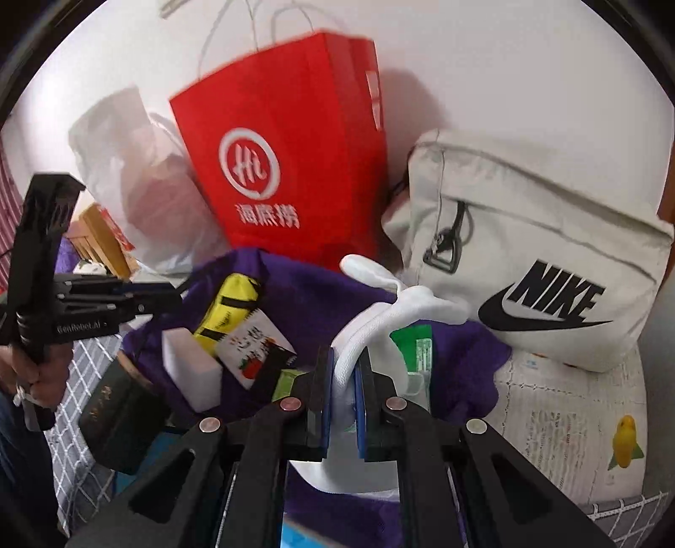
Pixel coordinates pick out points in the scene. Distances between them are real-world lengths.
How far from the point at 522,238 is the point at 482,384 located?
12.0cm

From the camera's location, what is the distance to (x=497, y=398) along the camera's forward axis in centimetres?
15.9

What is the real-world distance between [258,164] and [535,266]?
27.5 centimetres

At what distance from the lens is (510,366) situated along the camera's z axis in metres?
0.21

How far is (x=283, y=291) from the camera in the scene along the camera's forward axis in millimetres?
311

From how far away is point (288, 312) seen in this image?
0.29 m

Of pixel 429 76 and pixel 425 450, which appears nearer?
pixel 425 450

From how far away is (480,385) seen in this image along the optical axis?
6.70 inches

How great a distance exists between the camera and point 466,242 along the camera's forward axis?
0.20 m

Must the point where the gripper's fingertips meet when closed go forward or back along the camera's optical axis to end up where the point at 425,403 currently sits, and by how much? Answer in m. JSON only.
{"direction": "forward", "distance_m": 0.052}

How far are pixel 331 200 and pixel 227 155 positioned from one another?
0.440 ft

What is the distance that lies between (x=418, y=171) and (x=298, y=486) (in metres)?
0.29

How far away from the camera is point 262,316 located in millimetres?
253

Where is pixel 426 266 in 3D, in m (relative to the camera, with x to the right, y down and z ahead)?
(0.076, -0.019, 0.228)

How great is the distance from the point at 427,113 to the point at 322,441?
0.34 metres

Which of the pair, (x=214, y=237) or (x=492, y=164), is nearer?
(x=492, y=164)

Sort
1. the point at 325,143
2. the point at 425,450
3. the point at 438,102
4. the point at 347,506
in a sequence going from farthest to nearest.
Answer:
the point at 438,102 → the point at 325,143 → the point at 347,506 → the point at 425,450

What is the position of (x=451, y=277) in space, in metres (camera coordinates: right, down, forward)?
(0.095, -0.008, 0.213)

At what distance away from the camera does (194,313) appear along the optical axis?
29.6cm

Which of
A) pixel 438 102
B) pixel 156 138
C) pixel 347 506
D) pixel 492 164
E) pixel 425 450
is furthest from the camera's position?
pixel 156 138

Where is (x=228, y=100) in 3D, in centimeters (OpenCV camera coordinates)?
(-11.3, -18.5, 19.0)

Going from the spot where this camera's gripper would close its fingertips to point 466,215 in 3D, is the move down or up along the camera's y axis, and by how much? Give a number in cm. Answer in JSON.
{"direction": "up", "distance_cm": 9.7}

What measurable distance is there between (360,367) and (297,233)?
0.22 meters

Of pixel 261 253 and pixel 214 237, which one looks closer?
pixel 261 253

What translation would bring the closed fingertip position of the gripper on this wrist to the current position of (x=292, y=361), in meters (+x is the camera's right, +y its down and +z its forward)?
(-0.050, 0.037, 0.116)

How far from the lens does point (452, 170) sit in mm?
195

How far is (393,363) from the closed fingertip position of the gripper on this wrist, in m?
0.03
